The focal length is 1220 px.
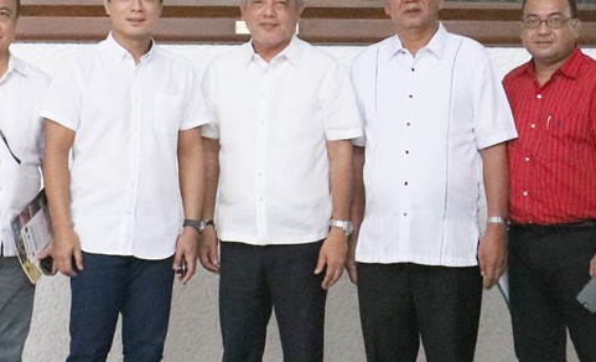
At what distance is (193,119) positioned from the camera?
3256 mm

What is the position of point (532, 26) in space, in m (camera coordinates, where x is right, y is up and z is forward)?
(0.61, 0.40, 3.19)

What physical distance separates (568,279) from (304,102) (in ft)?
2.71

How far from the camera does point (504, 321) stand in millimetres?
4393

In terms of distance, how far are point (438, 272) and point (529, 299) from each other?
31 centimetres

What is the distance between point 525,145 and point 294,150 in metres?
0.61

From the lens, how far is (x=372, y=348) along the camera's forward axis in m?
3.22

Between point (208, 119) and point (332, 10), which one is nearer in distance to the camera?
point (208, 119)

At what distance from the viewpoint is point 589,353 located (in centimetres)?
320

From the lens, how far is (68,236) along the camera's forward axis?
3.12 metres

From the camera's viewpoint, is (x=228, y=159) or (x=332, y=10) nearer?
(x=228, y=159)

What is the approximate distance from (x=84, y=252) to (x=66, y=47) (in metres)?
1.35

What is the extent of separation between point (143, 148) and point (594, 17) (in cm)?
189

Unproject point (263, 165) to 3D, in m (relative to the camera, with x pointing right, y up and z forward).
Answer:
(-0.09, 0.04, 3.19)

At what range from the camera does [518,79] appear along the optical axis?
10.9ft

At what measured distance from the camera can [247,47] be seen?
129 inches

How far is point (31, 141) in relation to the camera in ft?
10.5

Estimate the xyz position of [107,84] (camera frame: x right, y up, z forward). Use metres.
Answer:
(-0.50, 0.25, 3.16)

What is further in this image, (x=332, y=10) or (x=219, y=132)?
(x=332, y=10)

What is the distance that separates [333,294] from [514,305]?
1138 millimetres

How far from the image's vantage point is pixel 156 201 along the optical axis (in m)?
3.16
